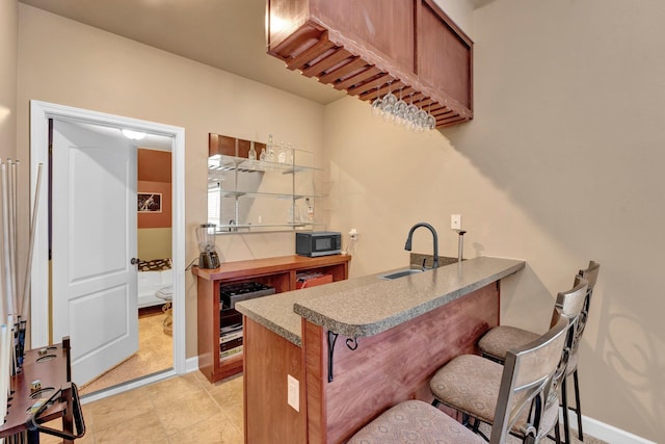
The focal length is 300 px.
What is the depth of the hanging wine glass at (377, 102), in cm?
169.8
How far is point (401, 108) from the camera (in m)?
1.77
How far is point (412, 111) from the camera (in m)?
1.86
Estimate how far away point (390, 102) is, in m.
1.68
